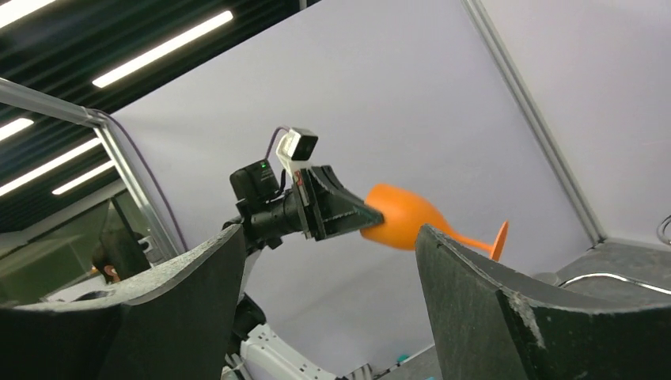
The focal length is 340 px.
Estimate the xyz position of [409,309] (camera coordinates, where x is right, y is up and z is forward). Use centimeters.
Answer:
(20.6, -32.3, 93.0)

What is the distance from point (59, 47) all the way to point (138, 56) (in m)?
0.496

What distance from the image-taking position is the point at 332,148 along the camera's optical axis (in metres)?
0.912

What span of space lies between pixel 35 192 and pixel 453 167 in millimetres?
4545

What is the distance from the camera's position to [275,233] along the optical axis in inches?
20.10

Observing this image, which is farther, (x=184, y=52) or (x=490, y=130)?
(x=184, y=52)

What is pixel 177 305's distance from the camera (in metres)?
0.084

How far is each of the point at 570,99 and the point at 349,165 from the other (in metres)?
0.550

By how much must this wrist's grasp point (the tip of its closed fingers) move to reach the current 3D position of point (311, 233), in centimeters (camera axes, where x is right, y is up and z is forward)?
(-2.8, -4.0, 30.6)

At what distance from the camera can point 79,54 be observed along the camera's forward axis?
214.5 cm

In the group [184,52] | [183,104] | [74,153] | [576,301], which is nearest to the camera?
[576,301]

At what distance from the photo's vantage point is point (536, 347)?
0.061 meters

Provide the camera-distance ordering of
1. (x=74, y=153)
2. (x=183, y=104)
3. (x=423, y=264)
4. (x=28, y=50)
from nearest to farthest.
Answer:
(x=423, y=264)
(x=183, y=104)
(x=28, y=50)
(x=74, y=153)

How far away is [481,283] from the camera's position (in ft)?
0.276

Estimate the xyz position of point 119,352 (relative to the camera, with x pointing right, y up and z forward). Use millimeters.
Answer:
(-39, -29, 62)

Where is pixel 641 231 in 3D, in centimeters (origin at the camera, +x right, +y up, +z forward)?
(72.5, -9.5, 80.0)

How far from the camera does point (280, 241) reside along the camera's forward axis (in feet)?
1.769

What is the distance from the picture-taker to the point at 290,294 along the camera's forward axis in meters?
0.916

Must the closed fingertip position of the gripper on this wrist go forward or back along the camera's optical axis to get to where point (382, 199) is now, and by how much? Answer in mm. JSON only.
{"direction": "forward", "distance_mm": 296}

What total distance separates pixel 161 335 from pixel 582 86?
3.067 ft

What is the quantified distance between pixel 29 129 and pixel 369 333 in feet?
10.605

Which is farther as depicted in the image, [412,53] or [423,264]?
[412,53]

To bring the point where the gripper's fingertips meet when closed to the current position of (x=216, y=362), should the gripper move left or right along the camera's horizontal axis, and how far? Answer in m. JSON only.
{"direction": "left", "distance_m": 0.037}

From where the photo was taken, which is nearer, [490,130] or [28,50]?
[490,130]

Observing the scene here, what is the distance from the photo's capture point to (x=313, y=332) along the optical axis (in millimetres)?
922

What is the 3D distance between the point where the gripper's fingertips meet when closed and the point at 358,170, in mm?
774

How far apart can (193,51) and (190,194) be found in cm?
233.9
